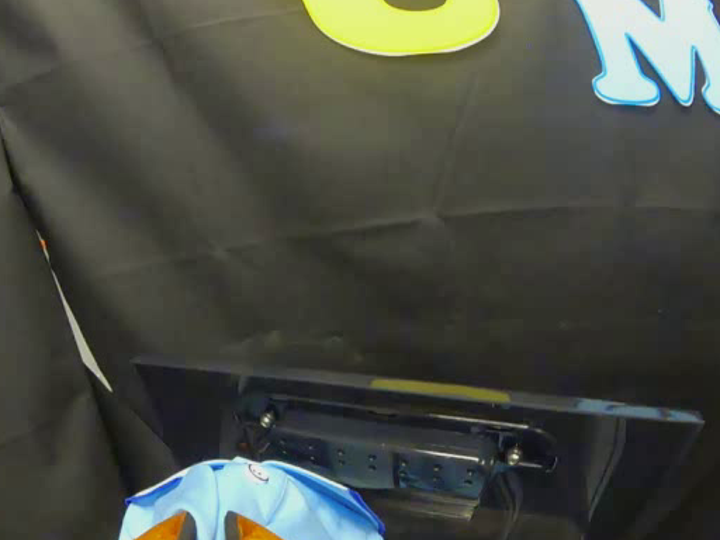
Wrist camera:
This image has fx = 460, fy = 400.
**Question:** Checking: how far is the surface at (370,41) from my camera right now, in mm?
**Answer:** 604 mm

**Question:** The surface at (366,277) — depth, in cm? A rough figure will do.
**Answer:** 70 cm

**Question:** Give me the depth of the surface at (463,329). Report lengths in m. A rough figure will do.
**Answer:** 0.74 m

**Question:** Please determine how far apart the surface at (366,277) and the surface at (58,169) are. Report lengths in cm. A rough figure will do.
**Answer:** 49 cm

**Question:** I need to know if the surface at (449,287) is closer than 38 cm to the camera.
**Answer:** no

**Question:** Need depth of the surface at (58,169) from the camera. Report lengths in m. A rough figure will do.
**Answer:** 0.55 m

